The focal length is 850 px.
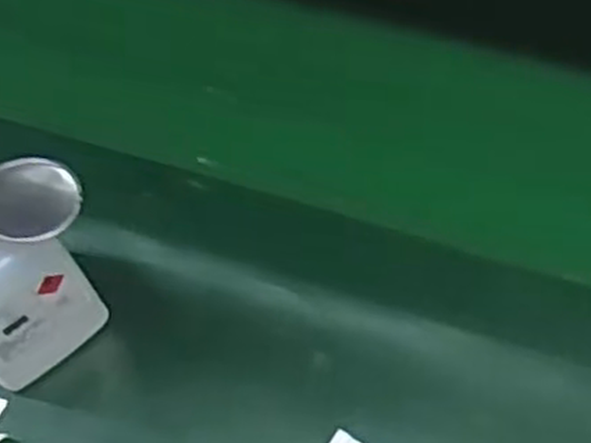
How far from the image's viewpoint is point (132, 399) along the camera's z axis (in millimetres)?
367

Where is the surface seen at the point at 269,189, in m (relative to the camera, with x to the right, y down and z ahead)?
(-0.012, -0.015, 0.414)

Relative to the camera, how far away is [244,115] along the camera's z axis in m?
0.461

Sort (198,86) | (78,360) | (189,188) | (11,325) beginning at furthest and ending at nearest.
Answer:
(198,86) → (189,188) → (78,360) → (11,325)

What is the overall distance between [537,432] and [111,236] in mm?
208

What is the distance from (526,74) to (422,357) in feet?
0.630

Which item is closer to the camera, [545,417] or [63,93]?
[545,417]

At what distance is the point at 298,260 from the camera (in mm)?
391

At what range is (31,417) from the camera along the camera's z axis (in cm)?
36.8

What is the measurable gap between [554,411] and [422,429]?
0.056m

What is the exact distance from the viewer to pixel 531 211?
0.415 m

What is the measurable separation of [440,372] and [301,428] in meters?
0.063

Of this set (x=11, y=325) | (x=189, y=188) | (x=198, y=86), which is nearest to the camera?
(x=11, y=325)

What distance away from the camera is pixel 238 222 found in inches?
15.93

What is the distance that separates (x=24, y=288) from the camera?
0.328m

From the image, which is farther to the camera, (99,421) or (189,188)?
(189,188)

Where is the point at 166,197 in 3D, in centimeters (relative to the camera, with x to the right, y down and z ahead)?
(-6.2, -1.1, 41.7)

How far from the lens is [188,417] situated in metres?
0.360

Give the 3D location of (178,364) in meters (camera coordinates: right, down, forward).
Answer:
(-0.050, 0.062, 0.372)

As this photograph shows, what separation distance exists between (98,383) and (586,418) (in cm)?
20.6

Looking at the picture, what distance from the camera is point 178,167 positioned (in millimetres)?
432

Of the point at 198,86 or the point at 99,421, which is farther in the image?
the point at 198,86

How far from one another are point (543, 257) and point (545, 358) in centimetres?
5.8
